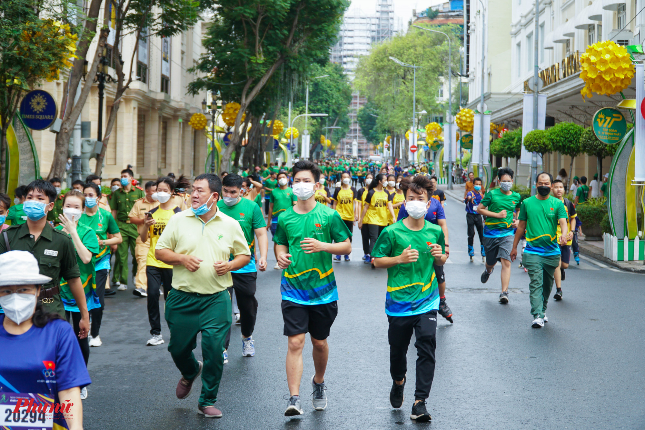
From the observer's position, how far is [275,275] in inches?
502

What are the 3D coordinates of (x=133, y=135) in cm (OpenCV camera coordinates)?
(-787, -331, 3106)

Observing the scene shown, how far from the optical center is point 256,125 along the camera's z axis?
130ft

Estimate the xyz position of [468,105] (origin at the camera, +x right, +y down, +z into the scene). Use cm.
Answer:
(977, -735, 4988)

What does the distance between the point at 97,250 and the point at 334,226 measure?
92.9 inches

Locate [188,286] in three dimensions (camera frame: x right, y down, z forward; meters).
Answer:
(-0.92, 0.49, 5.10)

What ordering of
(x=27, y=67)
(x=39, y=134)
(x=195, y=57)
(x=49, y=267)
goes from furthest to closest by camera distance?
(x=195, y=57) → (x=39, y=134) → (x=27, y=67) → (x=49, y=267)

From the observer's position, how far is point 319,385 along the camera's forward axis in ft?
17.9

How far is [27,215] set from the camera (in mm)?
4809

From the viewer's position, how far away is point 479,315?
9.12 metres

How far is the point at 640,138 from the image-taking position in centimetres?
1332

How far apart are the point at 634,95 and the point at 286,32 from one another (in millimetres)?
11706

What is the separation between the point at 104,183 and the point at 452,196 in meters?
18.1

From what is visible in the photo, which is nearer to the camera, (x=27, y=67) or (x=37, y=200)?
(x=37, y=200)

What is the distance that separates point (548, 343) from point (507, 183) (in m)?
3.37

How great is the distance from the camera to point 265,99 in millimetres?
31500

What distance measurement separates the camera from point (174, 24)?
18922 millimetres

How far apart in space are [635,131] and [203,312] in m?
10.7

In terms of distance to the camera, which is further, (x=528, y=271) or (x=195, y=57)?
(x=195, y=57)

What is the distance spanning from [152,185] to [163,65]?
2828 cm

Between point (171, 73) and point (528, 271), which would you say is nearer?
point (528, 271)

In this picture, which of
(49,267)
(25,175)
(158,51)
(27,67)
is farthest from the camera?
(158,51)

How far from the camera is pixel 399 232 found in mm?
5461
